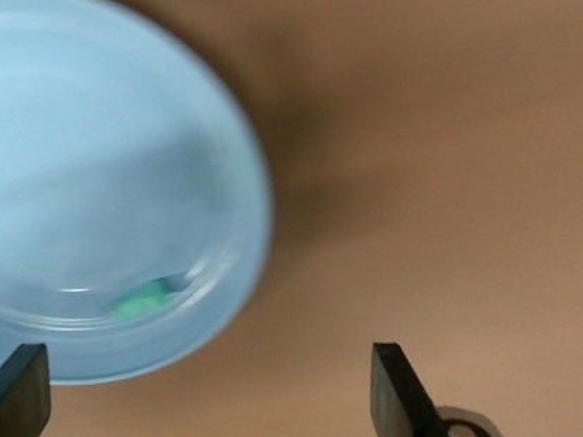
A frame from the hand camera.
Relative to the gripper, is the blue plate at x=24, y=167 on the left? yes
How far is the blue plate from me, looking through this camera? Tell me briefly. Around 24.2 centimeters.
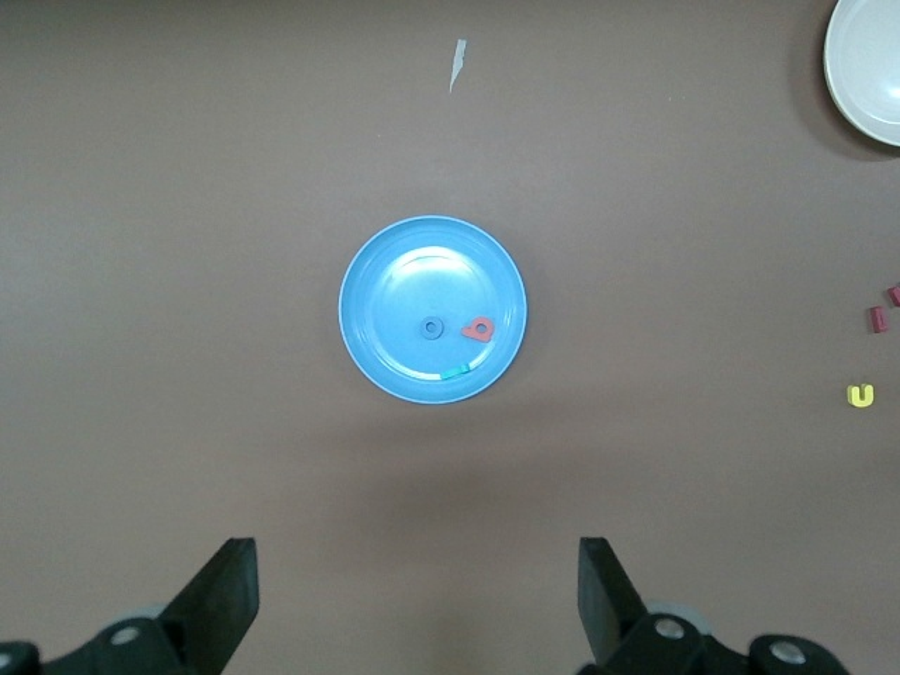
How far is the blue plate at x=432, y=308 from me, looking through this camera? Tell me briefly. Around 59.2 centimeters.
